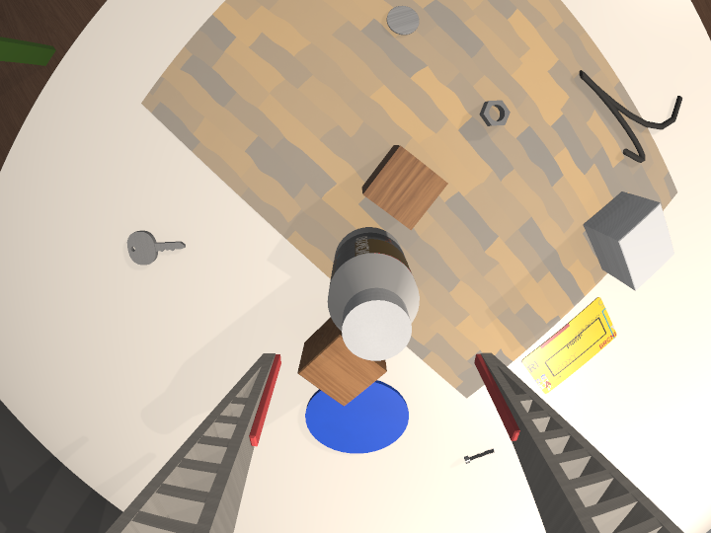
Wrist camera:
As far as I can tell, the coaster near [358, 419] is 28.6 centimetres from the camera.
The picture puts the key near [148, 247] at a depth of 23.6 centimetres.
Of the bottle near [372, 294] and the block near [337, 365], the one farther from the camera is the block.
